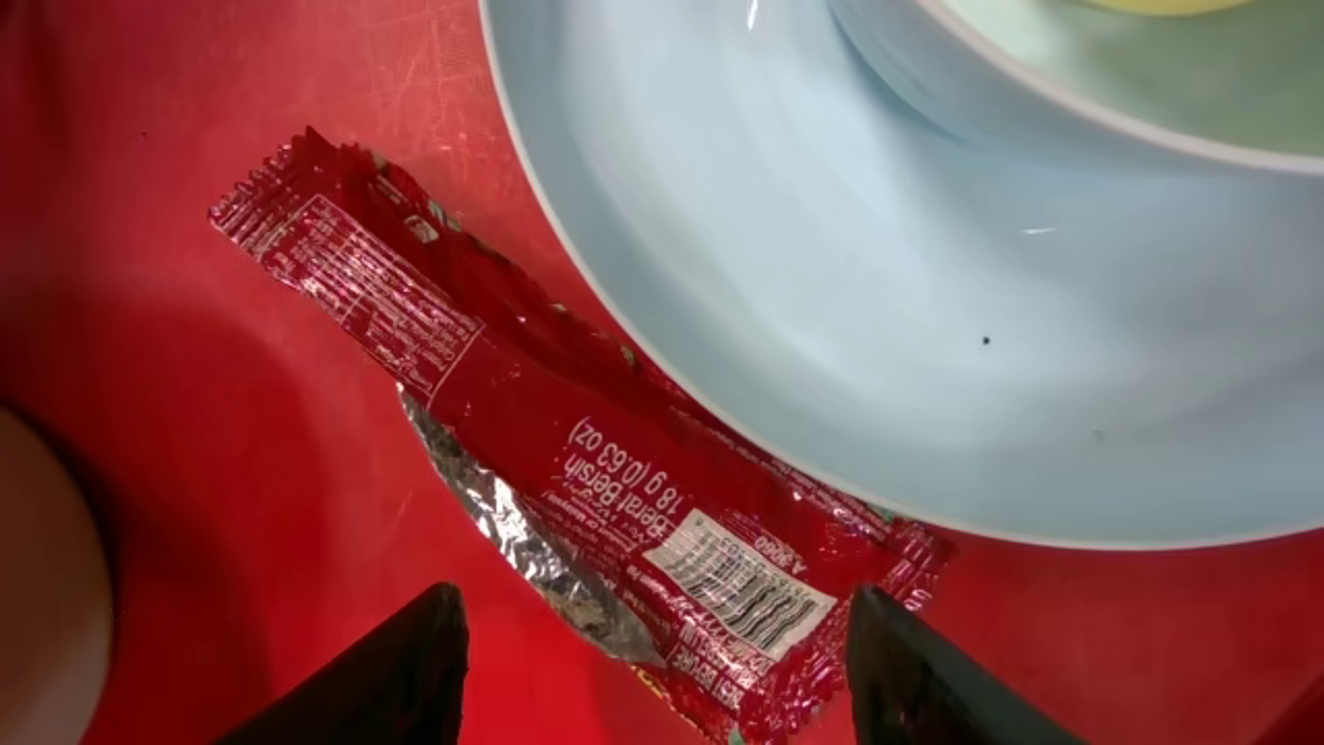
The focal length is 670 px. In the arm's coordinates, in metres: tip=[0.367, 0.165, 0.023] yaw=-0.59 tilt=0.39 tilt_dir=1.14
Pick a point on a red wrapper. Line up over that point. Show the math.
Red wrapper: at (729, 547)
Spot straight below the gripper: (662, 571)
Gap right in the image ≈ 0.012 m
Gap up in the image ≈ 0.004 m
Image right, in the arm's axes = (cos(yaw), sin(yaw)) = (cos(-0.59), sin(-0.59)) = (0.831, -0.556)
Image up, in the arm's axes = (-sin(yaw), cos(yaw)) = (0.556, 0.831)
Move = gap right × image right + gap up × image up = 0.012 × (0.831, -0.556) + 0.004 × (0.556, 0.831) = (0.012, -0.003) m
Goal = tip + move = (0.367, 0.165) + (0.012, -0.003) = (0.379, 0.162) m
Distance to move = √(0.012² + (-0.003)²) = 0.012 m
Lined up before moving (within 0.02 m)? 0.012 < 0.02, so yes
